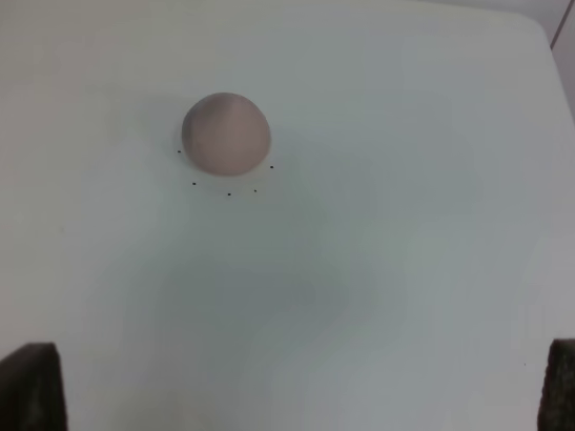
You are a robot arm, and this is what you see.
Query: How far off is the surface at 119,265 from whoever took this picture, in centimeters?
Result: About 39.0 cm.
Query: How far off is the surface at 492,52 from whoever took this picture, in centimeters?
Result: About 58.3 cm.
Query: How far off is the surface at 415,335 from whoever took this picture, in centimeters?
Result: About 37.8 cm.
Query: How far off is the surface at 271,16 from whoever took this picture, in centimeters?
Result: About 58.6 cm.
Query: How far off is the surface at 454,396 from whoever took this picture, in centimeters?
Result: About 35.4 cm.
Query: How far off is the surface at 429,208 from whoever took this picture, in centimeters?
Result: About 44.6 cm.
